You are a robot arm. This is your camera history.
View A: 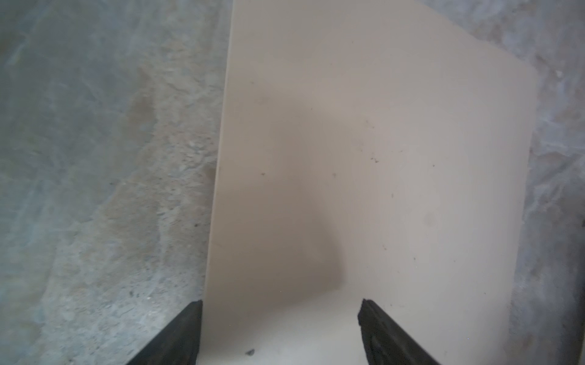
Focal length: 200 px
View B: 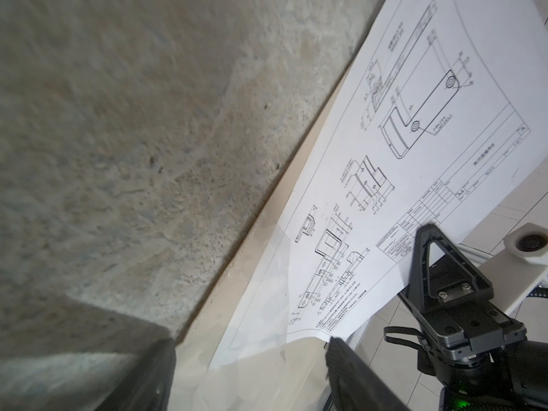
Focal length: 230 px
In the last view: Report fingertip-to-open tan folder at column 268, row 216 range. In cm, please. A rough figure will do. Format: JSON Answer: {"answer_cm": 5}
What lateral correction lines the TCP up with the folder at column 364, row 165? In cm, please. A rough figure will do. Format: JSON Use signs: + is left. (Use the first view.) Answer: {"left_cm": -5}
